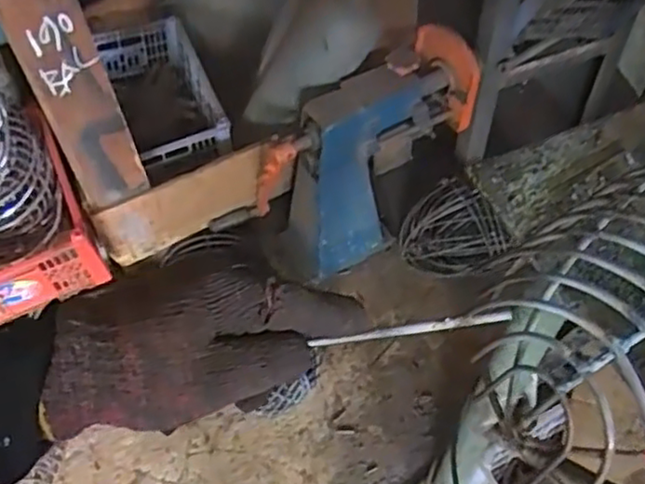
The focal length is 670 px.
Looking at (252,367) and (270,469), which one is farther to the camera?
(270,469)

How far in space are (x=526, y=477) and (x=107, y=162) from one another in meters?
0.960

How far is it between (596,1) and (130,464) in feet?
4.265

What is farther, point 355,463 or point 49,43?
point 355,463

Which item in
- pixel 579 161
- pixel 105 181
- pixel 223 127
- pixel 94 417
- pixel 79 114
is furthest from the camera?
pixel 223 127

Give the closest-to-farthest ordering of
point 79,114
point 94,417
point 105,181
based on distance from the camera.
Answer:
point 94,417 → point 79,114 → point 105,181

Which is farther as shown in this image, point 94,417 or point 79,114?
point 79,114

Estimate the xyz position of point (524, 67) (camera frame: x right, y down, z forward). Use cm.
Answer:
(42.6, -36.8, 141.0)

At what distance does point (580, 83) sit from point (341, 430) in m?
0.945

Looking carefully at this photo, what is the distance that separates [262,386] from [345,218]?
110.0 cm

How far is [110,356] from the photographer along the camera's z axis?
0.303 m

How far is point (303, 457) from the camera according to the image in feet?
4.296

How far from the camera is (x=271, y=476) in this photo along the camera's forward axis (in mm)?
1291

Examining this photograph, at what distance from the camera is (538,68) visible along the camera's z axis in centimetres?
142.9

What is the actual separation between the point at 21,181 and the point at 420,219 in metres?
0.860

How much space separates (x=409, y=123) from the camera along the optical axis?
136.6cm

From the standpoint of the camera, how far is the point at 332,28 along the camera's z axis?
1.245m

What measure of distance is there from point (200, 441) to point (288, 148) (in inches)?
23.75

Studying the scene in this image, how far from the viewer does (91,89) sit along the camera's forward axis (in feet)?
3.809

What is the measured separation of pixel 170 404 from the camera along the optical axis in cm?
30.8

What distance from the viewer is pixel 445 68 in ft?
4.526

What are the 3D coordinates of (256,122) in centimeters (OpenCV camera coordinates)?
(-14.7, -26.6, 148.6)

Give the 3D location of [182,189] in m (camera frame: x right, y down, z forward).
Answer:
(-0.298, -0.112, 1.426)
